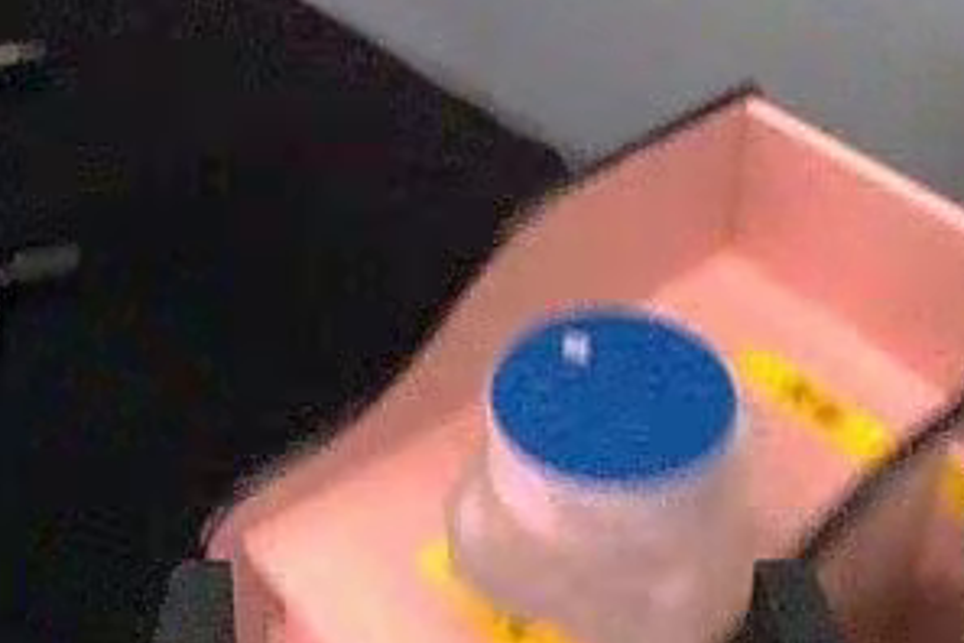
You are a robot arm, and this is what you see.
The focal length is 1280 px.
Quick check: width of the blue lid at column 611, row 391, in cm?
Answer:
5.0 cm.
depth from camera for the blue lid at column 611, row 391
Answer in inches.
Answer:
10.6 in.
